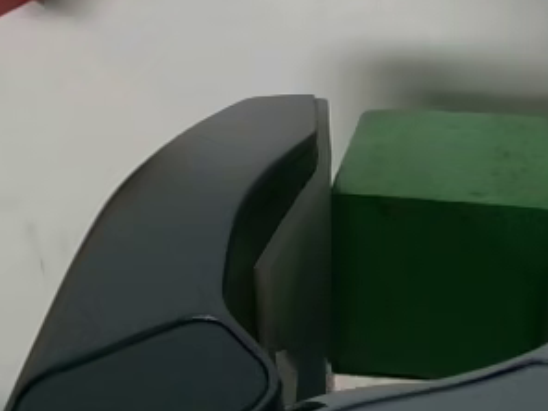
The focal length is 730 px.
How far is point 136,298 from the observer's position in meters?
0.080

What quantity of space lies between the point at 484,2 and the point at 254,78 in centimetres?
6.4

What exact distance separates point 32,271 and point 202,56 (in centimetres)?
11.3

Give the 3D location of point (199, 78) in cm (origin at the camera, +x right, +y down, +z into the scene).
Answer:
(-2.1, -3.6, 20.4)

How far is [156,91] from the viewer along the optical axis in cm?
21.0

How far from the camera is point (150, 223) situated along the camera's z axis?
91 mm

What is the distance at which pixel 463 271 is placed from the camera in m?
0.115

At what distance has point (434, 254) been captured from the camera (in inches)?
4.55

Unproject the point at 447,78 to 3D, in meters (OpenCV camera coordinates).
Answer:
(0.045, -0.033, 0.185)

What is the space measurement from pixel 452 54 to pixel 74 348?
0.135m

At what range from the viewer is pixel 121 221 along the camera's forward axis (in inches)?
3.62

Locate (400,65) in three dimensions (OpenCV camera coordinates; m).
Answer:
(0.033, -0.036, 0.186)

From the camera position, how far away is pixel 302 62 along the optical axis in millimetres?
194

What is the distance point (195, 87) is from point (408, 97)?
60 millimetres

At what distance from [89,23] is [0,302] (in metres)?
0.126

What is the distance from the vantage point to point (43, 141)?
23.1cm

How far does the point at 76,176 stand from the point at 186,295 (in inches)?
6.53

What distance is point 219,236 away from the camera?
0.286 feet
